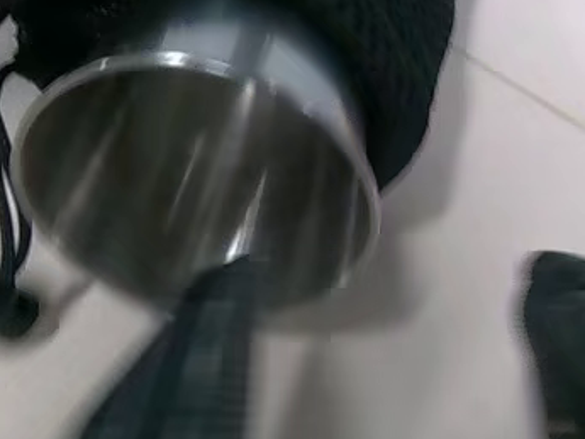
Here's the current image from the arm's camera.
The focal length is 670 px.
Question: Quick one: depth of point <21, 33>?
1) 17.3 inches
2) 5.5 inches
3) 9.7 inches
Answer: 2

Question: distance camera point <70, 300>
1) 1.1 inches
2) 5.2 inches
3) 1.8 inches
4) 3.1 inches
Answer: 2

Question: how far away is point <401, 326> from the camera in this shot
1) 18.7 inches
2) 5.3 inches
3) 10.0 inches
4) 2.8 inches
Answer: 2

